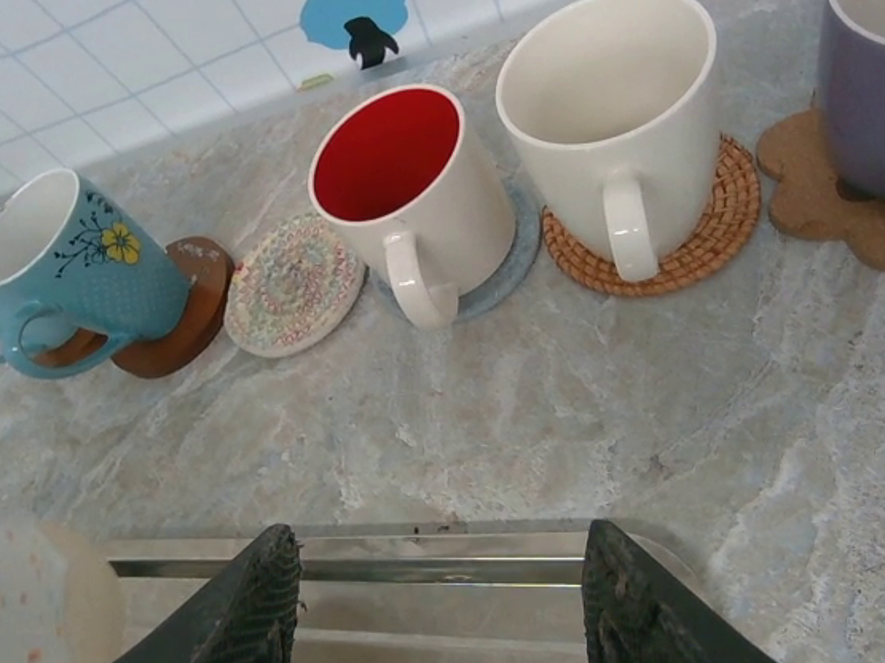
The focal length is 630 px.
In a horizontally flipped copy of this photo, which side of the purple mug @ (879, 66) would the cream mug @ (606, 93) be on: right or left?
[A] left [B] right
B
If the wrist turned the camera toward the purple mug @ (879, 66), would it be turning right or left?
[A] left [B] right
B
